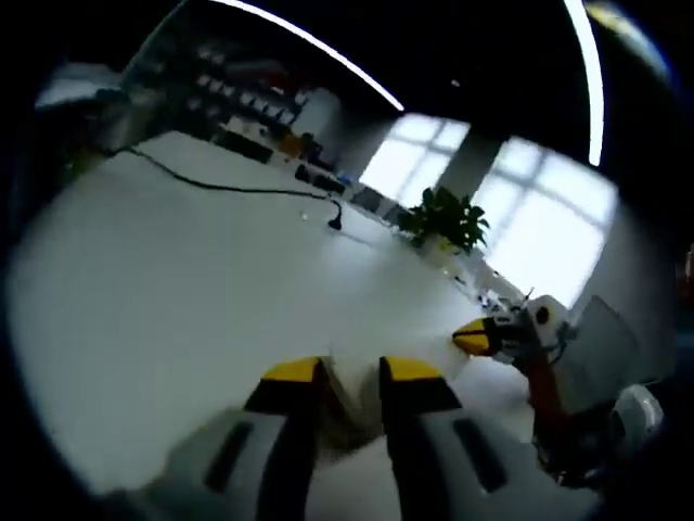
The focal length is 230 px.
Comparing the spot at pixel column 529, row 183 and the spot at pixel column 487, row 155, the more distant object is the spot at pixel column 487, row 155.
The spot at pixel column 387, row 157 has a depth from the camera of 4.0 metres.
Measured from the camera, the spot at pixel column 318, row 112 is 4.1 metres away.
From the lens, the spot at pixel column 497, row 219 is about 2.4 metres away.
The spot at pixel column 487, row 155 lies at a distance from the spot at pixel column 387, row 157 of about 2.0 metres.
